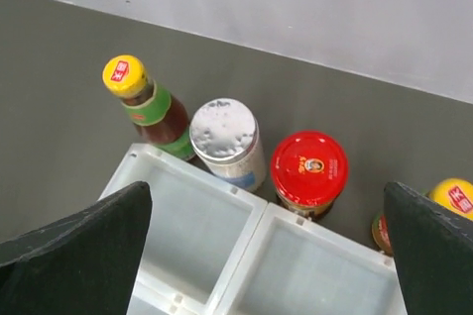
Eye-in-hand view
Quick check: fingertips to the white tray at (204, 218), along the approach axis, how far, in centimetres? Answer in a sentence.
The forward distance from the fingertips along the gripper's axis to the white tray at (204, 218) is 13.9 centimetres.
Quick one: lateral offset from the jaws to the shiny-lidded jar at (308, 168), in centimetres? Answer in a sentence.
In the left-right direction, the shiny-lidded jar at (308, 168) is displaced from the claw by 3.1 centimetres to the right.
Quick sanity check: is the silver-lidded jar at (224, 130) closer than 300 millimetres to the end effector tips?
yes
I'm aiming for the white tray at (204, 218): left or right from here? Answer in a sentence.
In the photo, the white tray at (204, 218) is found to the left of the gripper.
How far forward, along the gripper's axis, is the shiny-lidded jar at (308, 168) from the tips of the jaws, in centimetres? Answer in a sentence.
Measured along the approach axis, the fingertips are short of the shiny-lidded jar at (308, 168) by 11.2 centimetres.
